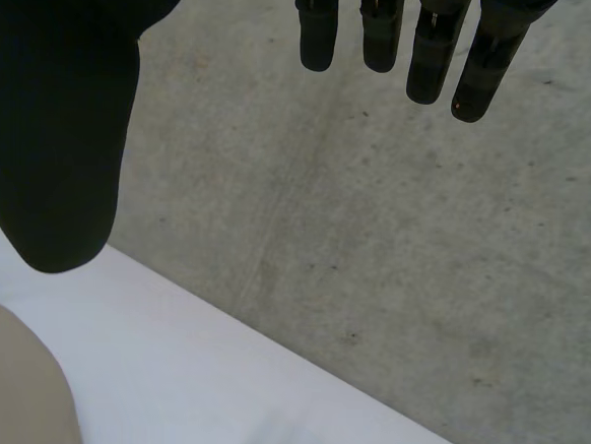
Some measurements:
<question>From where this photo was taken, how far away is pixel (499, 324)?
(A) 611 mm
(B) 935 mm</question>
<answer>A</answer>
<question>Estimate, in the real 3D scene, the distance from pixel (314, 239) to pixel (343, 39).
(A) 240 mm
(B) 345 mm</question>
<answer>B</answer>
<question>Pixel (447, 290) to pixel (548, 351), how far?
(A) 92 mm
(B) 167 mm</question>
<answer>B</answer>
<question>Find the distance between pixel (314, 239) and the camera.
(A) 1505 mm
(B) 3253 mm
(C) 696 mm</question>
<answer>C</answer>
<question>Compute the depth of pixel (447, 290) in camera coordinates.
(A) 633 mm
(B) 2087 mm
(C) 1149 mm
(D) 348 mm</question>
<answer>A</answer>
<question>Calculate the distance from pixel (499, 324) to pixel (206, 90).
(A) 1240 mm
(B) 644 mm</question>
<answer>B</answer>
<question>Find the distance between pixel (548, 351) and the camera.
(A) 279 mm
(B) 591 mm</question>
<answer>B</answer>
